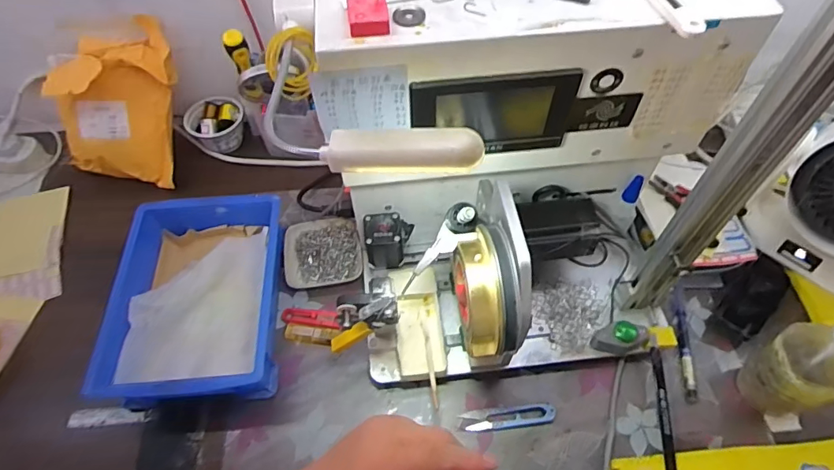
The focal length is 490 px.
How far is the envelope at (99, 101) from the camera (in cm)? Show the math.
Edges: (143, 14), (144, 182)
Physical size across the line of sight: about 23.0 cm
Size in the image = sqrt((144 - 143)^2 + (182 - 14)^2) = 168 px
Distance = focal length * physical size / size in the image = 490 * 23.0 / 168 = 67.1 cm
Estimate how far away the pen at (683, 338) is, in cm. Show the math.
Edges: (676, 288), (692, 403)
Physical size across the line of sight: about 13.5 cm
Size in the image = sqrt((692 - 676)^2 + (403 - 288)^2) = 116 px
Distance = focal length * physical size / size in the image = 490 * 13.5 / 116 = 57.0 cm
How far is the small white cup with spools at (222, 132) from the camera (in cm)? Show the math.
Edges: (182, 125), (243, 125)
Physical size across the line of sight: about 9.2 cm
Size in the image = 243 - 182 = 61 px
Distance = focal length * physical size / size in the image = 490 * 9.2 / 61 = 73.9 cm
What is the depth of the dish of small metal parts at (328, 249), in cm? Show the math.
Edges: (283, 254), (362, 254)
Physical size across the line of sight: about 10.4 cm
Size in the image = 362 - 283 = 79 px
Distance = focal length * physical size / size in the image = 490 * 10.4 / 79 = 64.5 cm
